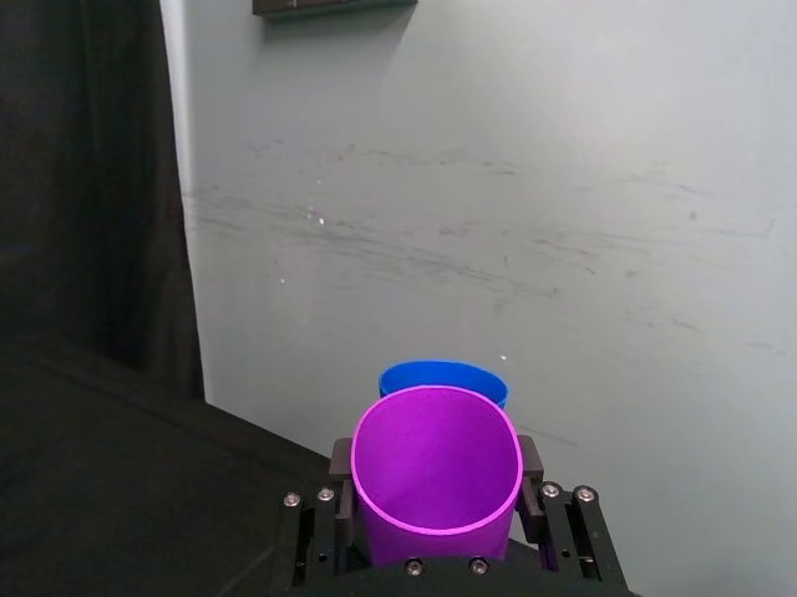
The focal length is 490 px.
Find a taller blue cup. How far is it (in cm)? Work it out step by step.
Location: (411, 373)
Edges: (382, 375), (507, 388)
Size in the image = √((507 - 382)² + (388 - 375)²) = 126 px
Actual size ≈ 6.3 cm
Distance from the camera = focal length × actual size / size in the image = 490 × 6.3 / 126 = 24.5 cm
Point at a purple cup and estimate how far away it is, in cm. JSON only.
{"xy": [436, 448], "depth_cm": 17.3}
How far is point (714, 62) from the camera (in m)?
0.472
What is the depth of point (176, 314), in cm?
94.5
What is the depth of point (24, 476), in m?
0.417
